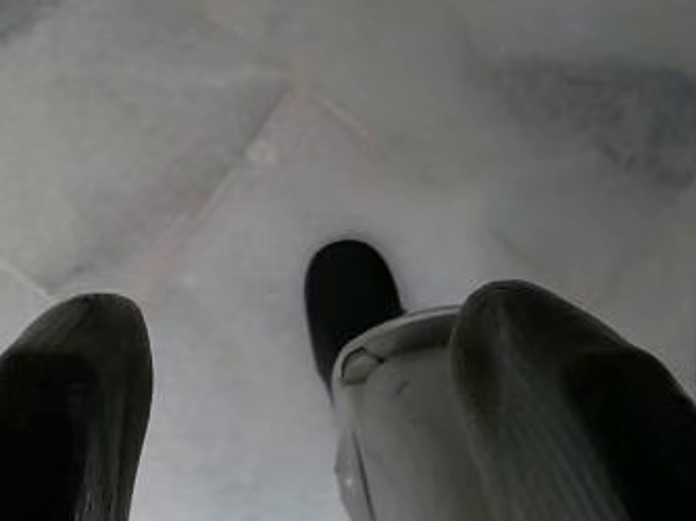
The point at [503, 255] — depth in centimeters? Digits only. 65.7
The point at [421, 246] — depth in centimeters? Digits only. 65.3
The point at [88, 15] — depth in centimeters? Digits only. 63.7
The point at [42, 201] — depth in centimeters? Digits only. 63.9
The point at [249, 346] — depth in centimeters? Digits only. 64.9
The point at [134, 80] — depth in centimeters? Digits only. 63.9
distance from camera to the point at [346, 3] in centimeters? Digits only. 64.5
